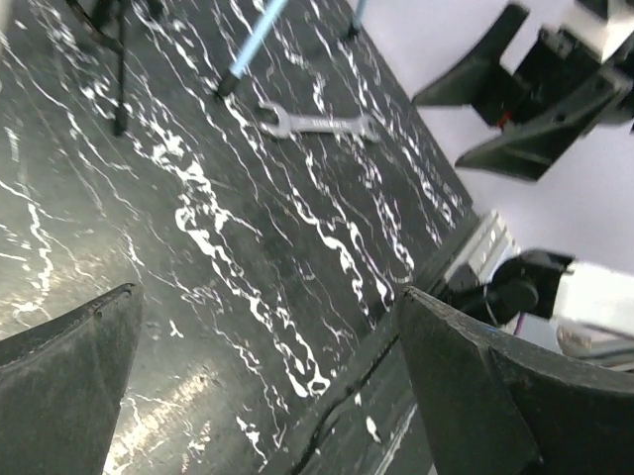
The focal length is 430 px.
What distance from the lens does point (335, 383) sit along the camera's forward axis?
1.390 feet

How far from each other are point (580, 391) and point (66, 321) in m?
0.105

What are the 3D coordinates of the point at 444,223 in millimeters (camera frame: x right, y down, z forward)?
(195, -22, 687)

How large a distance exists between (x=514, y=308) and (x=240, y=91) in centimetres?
39.9

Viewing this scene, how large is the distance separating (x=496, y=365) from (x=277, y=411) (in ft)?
1.032

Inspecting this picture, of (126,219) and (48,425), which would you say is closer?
(48,425)

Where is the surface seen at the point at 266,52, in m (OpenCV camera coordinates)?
(-0.065, -0.235, 0.541)

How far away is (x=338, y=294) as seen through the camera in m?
0.469

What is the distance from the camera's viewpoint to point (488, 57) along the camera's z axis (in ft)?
1.361

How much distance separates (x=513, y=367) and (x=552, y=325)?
0.793 metres

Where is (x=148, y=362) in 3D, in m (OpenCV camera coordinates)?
(-0.126, 0.093, 0.305)

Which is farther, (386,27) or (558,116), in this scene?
(386,27)

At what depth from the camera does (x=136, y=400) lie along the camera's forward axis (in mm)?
291

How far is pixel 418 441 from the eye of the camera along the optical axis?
0.468m

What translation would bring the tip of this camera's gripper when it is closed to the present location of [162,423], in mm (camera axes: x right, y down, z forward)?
(-94, 115, 149)

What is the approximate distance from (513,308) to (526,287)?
0.032m

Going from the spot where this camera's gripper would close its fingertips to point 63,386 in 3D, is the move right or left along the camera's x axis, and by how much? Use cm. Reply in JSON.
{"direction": "left", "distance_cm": 3.8}

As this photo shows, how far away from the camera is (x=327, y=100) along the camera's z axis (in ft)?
1.944

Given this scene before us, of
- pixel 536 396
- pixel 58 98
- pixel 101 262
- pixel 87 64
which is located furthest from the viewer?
pixel 87 64

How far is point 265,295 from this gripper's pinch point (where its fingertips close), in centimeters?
25.9

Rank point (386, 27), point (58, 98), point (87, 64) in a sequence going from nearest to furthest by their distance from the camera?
1. point (58, 98)
2. point (87, 64)
3. point (386, 27)

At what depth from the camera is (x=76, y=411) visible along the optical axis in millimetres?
94

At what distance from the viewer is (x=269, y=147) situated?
0.480 m

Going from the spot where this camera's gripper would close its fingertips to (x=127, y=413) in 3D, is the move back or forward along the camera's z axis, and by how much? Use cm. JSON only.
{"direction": "forward", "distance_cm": 13.6}

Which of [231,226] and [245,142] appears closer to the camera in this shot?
[231,226]

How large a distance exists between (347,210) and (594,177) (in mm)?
438

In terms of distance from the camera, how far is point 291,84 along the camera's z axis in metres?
0.551
